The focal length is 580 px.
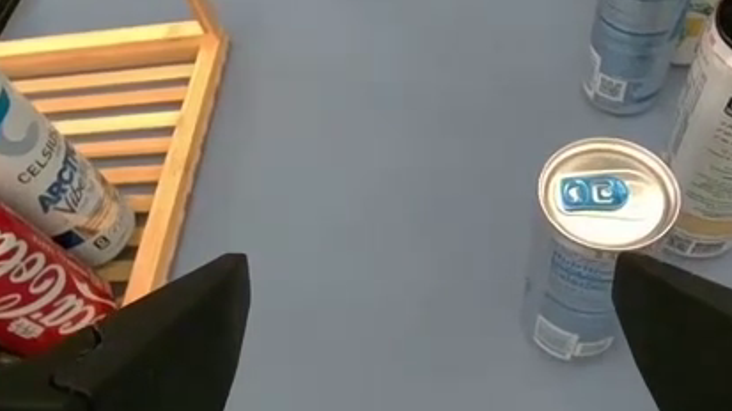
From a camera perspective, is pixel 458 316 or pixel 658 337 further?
pixel 458 316

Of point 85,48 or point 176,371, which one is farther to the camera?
point 85,48

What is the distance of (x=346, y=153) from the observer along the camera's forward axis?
0.418 m

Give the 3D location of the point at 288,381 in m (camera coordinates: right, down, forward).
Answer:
(-0.045, 0.101, 0.336)

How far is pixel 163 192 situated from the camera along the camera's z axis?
0.404 metres

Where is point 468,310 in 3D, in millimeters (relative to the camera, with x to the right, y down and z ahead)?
(61, 62, 339)

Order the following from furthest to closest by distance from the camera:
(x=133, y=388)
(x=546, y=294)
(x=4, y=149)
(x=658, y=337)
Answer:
(x=4, y=149) → (x=546, y=294) → (x=658, y=337) → (x=133, y=388)

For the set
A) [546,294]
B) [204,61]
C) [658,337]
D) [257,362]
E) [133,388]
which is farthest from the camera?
[204,61]

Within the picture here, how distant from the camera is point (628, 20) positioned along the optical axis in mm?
331

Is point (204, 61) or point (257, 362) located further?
point (204, 61)

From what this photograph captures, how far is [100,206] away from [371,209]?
0.173m

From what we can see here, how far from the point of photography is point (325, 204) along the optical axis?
0.398 meters

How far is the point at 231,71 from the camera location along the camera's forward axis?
48.6cm

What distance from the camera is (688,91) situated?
25.3cm

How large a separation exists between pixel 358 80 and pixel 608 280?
0.281 m

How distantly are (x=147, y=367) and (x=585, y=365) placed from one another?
11.33 inches

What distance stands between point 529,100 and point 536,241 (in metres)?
0.197

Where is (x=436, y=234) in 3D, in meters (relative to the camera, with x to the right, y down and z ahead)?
(0.046, 0.018, 0.369)

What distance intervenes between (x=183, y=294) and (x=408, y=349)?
0.261 m

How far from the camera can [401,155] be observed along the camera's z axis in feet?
1.340

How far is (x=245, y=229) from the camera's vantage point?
1.309ft

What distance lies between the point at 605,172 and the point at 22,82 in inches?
20.01

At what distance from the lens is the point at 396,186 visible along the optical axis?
0.394 metres
